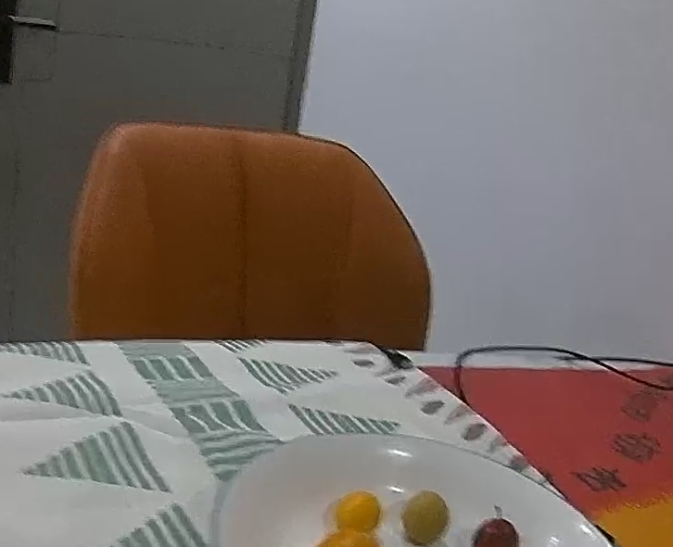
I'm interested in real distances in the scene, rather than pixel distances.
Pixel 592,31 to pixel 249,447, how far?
36.3 inches or so.
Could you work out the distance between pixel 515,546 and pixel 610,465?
Approximately 8.6 inches.
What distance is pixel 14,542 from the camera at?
10.5 inches, roughly.
